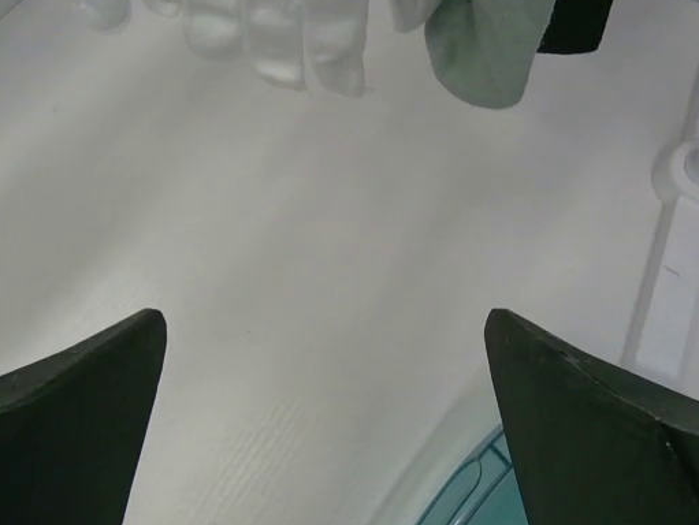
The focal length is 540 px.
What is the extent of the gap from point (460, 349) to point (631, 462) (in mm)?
322

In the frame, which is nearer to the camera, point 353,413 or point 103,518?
point 103,518

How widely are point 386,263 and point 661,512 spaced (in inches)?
13.77

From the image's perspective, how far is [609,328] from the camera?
0.402 m

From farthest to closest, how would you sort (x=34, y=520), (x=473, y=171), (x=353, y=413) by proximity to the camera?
(x=473, y=171) → (x=353, y=413) → (x=34, y=520)

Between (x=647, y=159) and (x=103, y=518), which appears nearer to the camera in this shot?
(x=103, y=518)

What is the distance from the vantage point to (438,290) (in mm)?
413

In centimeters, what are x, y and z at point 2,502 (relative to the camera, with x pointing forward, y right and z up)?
(7.5, -4.9, -3.4)

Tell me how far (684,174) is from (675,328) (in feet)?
0.410

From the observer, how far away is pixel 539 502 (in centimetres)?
11.4

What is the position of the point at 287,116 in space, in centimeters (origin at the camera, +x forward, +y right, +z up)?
(46.7, -5.4, 12.8)

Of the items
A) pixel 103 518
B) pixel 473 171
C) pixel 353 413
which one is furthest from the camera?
pixel 473 171

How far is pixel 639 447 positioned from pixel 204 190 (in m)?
0.411

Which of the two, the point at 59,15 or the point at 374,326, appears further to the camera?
the point at 59,15

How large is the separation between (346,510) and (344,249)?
0.188 m

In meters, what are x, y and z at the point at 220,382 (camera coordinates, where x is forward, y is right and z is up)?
(0.392, -0.094, -0.087)

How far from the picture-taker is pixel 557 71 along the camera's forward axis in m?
0.479

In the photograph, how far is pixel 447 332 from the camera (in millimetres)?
402

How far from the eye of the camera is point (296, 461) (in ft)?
1.225

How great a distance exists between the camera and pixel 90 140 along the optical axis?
18.24 inches

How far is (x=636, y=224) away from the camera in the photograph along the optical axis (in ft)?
1.406

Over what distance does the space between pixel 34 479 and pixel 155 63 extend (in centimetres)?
48.1

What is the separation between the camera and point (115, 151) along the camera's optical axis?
0.459 m
